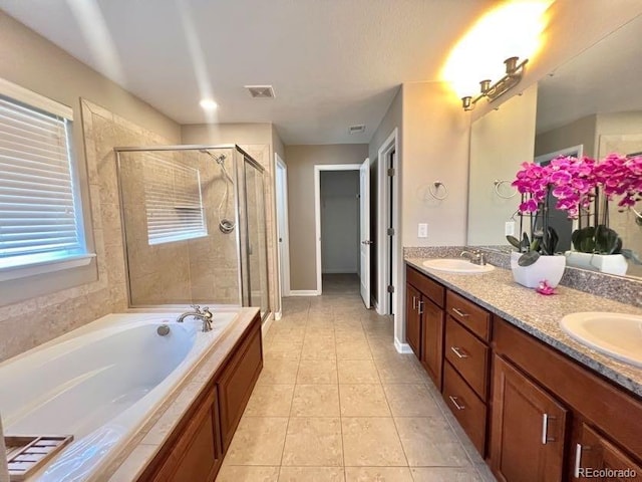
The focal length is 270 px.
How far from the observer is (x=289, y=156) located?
4062 mm

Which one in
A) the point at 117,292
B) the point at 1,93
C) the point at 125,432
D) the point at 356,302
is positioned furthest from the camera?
the point at 356,302

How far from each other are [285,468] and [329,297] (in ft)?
9.17

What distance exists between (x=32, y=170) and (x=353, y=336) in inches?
106

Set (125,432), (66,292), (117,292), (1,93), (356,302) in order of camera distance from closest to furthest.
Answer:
(125,432) → (1,93) → (66,292) → (117,292) → (356,302)

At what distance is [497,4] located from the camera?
4.79 feet

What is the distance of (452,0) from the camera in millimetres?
1411

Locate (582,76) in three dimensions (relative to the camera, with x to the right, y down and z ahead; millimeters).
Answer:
(1314, -825, 1380)

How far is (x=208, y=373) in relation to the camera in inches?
50.4

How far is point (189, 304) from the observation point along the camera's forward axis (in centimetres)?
251

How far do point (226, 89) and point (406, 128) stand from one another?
5.07ft

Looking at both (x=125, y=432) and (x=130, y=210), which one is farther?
(x=130, y=210)

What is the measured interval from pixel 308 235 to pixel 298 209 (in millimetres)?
415

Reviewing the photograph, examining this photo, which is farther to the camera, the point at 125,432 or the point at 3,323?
the point at 3,323

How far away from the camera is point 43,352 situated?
4.75ft

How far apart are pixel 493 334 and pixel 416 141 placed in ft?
5.42

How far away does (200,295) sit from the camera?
9.27 ft

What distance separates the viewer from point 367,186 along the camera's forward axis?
3430 millimetres

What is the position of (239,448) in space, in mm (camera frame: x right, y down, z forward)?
(-443, 1121, 1485)

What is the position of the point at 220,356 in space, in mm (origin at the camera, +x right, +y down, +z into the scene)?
(-526, 604, 1432)

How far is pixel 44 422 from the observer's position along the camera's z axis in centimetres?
130

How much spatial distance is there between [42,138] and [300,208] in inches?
111

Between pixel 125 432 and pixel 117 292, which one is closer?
pixel 125 432
